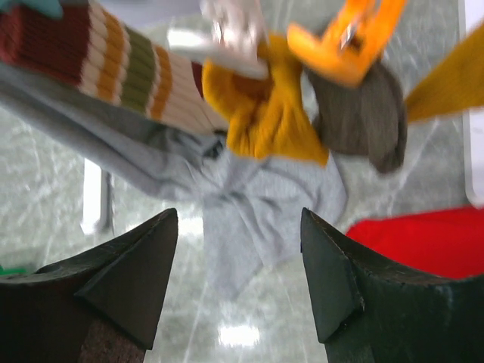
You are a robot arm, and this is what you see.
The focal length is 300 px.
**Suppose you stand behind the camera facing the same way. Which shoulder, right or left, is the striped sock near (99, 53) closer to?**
left

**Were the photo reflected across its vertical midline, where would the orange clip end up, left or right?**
left

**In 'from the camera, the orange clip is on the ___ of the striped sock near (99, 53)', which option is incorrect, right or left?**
left

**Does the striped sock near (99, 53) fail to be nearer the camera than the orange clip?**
yes

